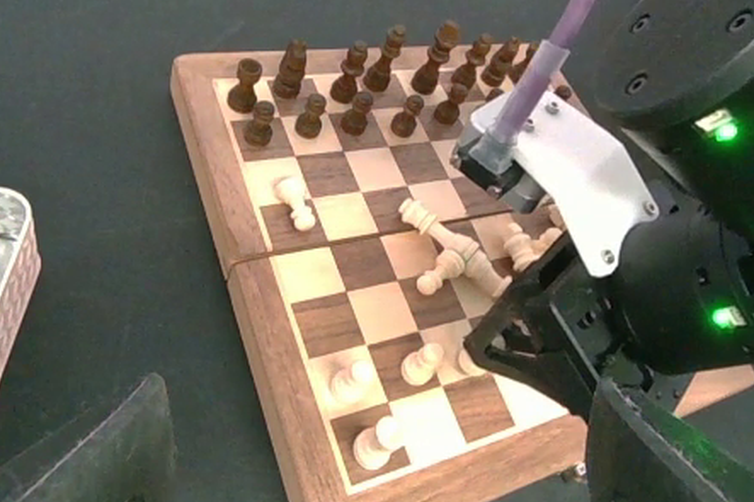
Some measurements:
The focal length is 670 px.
The board at pixel (329, 298) appears at a camera distance of 13.3 inches.
Relative to the jaws, the side-to-side position of the board at pixel (329, 298) is 1.1 inches left.
